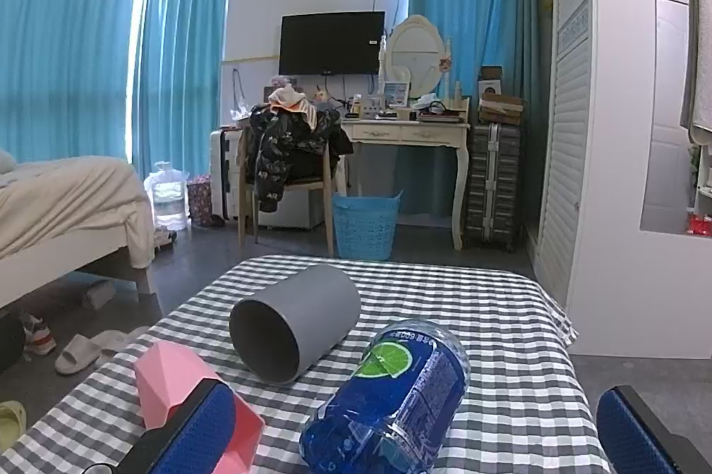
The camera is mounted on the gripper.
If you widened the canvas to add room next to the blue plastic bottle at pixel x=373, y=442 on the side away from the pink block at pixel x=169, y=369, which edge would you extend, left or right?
right
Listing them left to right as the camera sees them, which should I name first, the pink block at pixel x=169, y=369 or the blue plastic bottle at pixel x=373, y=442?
the pink block
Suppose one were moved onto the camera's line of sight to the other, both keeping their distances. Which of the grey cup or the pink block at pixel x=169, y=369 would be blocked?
the grey cup
